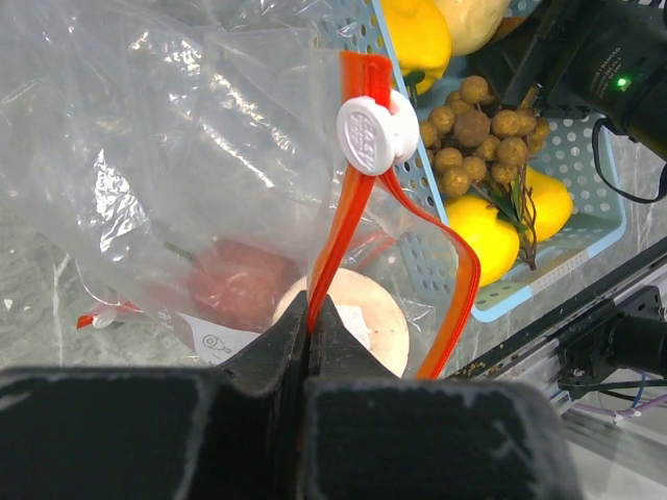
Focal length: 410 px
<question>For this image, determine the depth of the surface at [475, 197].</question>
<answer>About 33.4 centimetres.</answer>
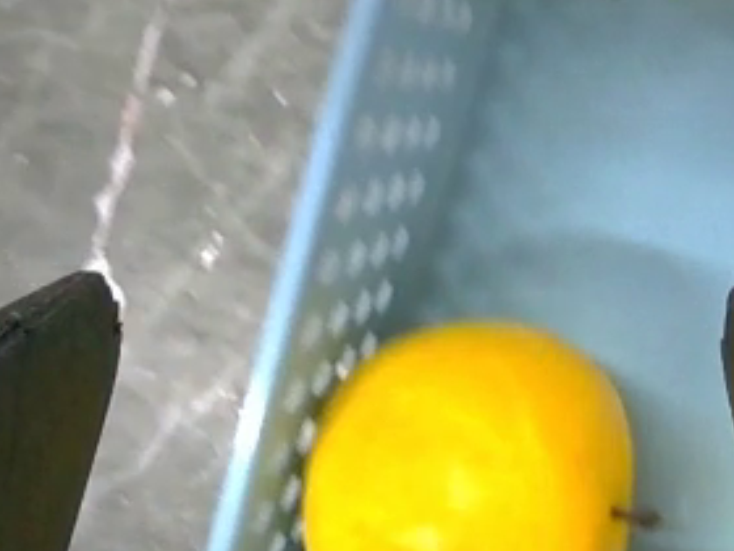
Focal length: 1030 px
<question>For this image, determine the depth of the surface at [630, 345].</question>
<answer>About 27.4 centimetres.</answer>
